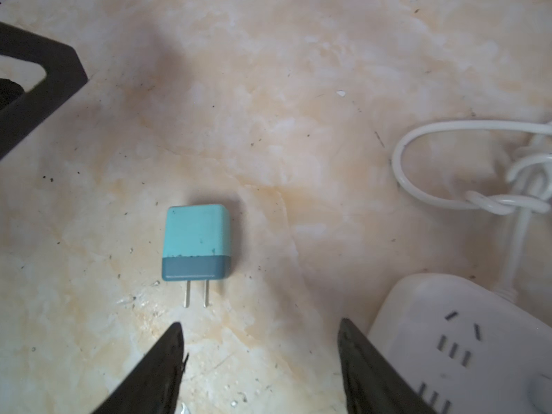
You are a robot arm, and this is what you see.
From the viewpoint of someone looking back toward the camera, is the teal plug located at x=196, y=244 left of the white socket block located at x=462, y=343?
no

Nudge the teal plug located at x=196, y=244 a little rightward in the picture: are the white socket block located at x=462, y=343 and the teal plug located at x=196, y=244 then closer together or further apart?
closer together

